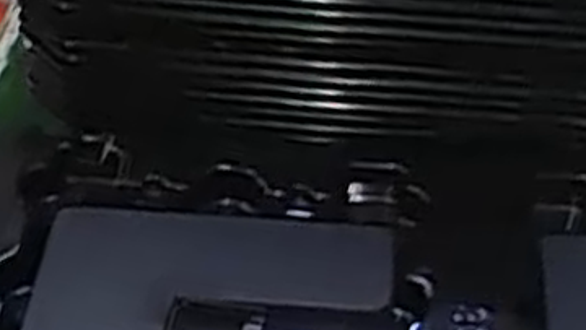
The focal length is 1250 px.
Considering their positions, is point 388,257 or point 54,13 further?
point 54,13

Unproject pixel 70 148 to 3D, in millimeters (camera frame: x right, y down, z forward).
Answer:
(-65, -5, 370)

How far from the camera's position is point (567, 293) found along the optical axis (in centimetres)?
34.0

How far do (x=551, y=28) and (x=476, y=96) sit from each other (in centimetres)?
3.2

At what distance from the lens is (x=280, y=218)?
0.359 meters

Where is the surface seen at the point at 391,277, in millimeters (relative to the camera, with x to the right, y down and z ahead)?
(27, 31, 339)

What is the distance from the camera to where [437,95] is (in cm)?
38.7

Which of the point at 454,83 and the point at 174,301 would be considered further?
the point at 454,83

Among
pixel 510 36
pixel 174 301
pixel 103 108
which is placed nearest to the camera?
pixel 174 301

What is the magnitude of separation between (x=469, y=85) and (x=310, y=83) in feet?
0.164

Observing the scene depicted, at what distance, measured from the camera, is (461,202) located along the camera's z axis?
1.204 ft

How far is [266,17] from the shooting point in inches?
14.79

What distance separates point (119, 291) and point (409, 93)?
0.112 m

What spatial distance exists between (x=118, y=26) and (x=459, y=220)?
119mm

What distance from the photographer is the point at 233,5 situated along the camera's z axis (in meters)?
0.374

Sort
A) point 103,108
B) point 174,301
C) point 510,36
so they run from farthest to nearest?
point 103,108, point 510,36, point 174,301

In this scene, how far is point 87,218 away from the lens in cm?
35.8

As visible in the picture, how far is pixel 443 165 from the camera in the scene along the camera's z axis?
37.8 cm

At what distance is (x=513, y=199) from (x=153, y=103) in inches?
4.76

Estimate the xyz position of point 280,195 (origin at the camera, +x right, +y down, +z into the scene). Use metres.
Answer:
(-0.003, 0.009, 0.359)

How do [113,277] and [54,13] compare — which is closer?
[113,277]

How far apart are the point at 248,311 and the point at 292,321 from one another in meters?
0.012

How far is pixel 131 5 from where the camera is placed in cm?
37.5
